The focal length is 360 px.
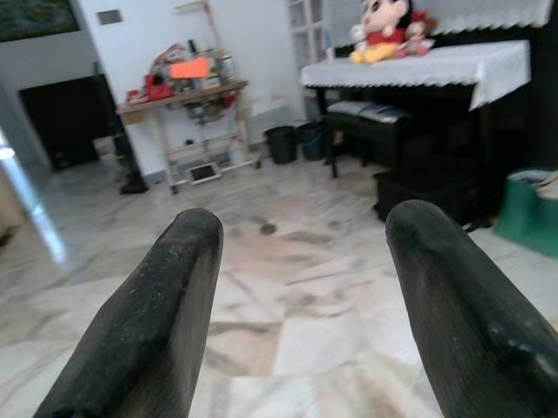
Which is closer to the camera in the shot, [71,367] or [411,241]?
[71,367]

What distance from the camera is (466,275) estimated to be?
2.65 inches

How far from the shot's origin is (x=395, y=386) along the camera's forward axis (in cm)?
98.0

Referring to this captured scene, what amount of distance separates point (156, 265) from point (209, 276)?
0.02m

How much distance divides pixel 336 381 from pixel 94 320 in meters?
1.09

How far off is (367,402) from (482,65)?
123.0cm

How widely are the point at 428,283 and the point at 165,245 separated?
0.06 meters

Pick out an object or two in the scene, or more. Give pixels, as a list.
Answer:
- cluttered trolley (183, 96)

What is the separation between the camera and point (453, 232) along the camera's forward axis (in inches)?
3.22

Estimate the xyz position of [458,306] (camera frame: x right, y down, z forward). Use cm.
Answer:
(3.3, 1.8, 6.5)

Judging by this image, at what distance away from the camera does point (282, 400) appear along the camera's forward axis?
3.255ft

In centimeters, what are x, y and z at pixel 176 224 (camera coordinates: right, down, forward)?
(-2.6, 0.4, 8.8)

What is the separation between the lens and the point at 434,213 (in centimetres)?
9.4

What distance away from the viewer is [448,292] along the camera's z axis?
0.07 m

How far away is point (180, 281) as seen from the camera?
2.57 inches

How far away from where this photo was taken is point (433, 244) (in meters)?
0.08

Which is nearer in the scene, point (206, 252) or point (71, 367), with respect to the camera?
point (71, 367)
